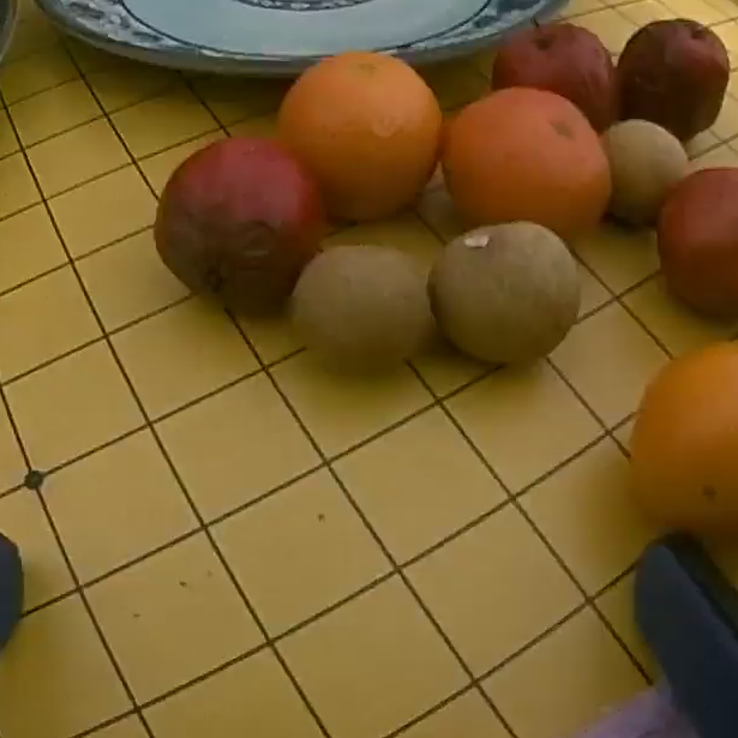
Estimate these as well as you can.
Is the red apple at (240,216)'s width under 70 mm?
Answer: Yep
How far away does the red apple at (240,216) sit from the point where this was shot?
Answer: About 12.4 cm
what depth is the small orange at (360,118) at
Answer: About 13.8 cm
